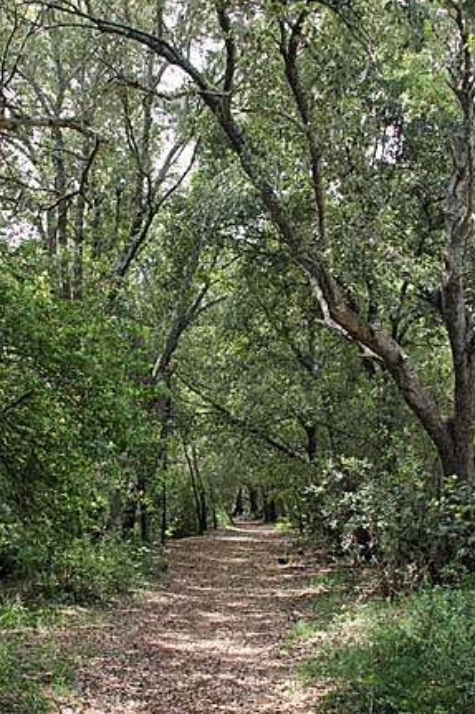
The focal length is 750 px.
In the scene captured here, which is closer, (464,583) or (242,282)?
(464,583)

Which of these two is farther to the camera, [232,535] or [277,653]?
[232,535]

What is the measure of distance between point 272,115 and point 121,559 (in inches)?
344

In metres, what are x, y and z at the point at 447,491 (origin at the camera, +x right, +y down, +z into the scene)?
(2.97, 1.90, 10.66)

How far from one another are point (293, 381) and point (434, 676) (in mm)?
12905

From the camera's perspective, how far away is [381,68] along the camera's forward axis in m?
9.23

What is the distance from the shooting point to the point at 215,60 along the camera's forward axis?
11993 millimetres

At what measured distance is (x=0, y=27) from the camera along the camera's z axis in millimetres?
12114

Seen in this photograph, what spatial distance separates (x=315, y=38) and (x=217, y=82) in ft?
12.2

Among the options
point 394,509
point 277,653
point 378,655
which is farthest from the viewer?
point 394,509

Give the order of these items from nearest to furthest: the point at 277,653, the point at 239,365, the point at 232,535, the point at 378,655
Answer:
the point at 378,655
the point at 277,653
the point at 239,365
the point at 232,535

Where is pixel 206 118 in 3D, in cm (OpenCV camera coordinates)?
(-51, -378, 1218)

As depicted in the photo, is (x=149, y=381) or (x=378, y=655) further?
(x=149, y=381)

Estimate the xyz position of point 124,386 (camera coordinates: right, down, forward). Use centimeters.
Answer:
(-81, 21, 535)

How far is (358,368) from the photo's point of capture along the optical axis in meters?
17.6

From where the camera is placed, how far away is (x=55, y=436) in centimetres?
484

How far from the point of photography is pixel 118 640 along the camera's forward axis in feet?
32.5

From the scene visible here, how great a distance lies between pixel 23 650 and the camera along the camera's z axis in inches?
334

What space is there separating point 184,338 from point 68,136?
7.95 meters

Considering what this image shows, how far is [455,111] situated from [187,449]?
65.2ft

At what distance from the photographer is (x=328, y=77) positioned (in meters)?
9.21

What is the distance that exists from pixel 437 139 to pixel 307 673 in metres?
8.58

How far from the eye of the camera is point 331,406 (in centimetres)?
1700
